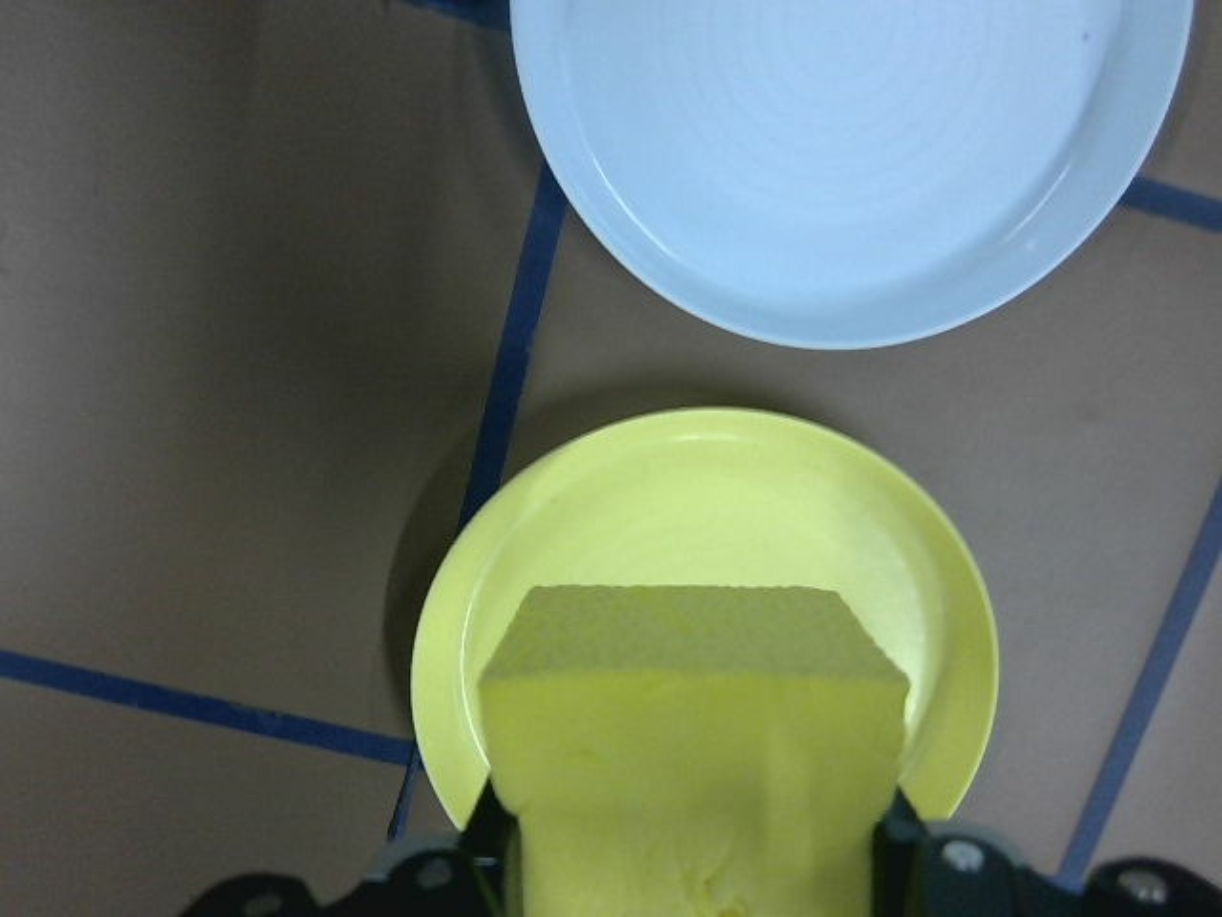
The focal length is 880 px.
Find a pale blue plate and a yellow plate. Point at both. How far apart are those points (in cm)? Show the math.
Pale blue plate: pixel (839, 153), depth ~ 27.5 cm
Yellow plate: pixel (707, 488), depth ~ 29.6 cm
Difference across the image ~ 11.2 cm
Depth difference = 29.6 - 27.5 = 2.1 cm
Total distance = sqrt(difference across the image**2 + depth difference**2) = sqrt(11.2**2 + 2.1**2) = 11.4 cm
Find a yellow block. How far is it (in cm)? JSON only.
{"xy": [695, 744], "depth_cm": 12.6}
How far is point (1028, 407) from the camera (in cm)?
30.0
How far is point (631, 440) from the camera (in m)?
0.288
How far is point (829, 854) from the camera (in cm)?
12.8
